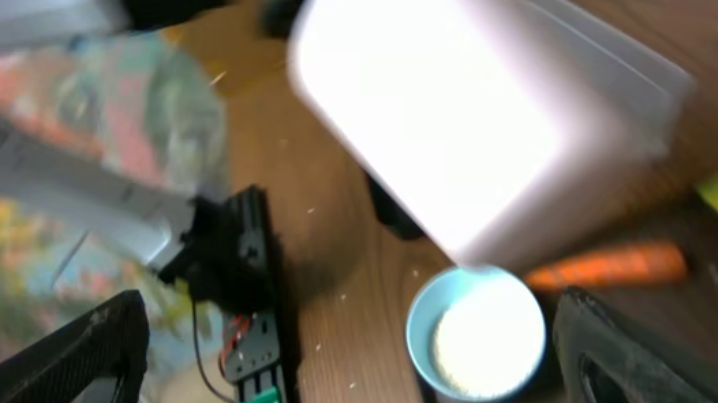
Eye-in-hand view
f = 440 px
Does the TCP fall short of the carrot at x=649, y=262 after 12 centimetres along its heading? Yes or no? yes
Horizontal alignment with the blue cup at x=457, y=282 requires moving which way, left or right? right
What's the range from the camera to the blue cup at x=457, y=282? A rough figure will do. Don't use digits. forty-four centimetres
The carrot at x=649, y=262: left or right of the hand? right
